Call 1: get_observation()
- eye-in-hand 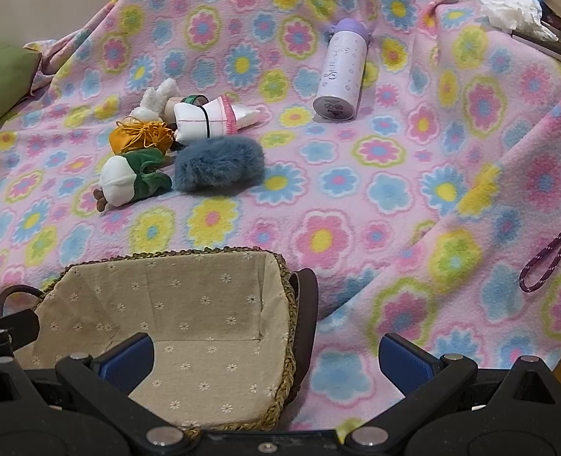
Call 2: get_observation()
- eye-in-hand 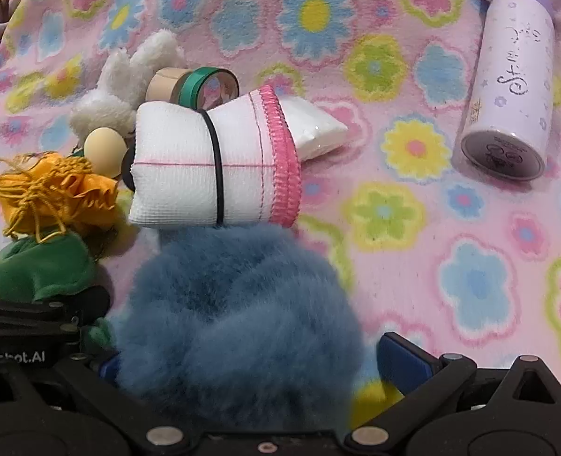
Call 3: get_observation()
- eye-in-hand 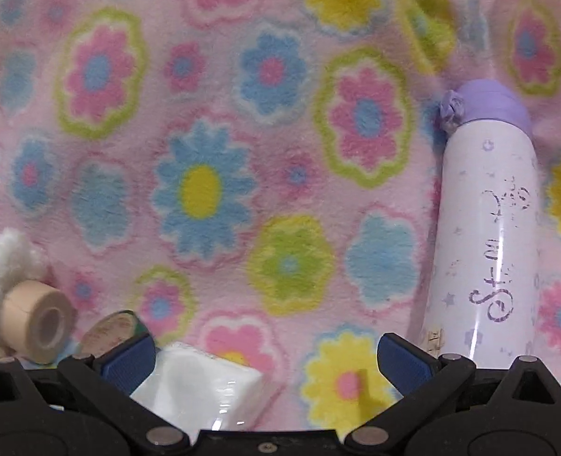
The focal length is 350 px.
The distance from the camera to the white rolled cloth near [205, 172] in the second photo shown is 15 cm.
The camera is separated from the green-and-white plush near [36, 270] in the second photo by 13 cm.
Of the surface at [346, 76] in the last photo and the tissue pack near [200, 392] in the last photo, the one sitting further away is the surface at [346, 76] in the last photo.
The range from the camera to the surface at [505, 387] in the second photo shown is 6 cm.
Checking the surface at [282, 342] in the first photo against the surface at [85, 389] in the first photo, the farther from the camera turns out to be the surface at [282, 342] in the first photo.
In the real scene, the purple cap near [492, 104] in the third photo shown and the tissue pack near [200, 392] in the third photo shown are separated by 23 cm, point to point.
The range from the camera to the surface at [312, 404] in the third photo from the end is 26 cm.
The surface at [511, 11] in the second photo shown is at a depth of 19 cm.
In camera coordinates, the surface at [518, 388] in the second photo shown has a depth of 7 cm.
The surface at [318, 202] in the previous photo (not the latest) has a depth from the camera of 21 cm.
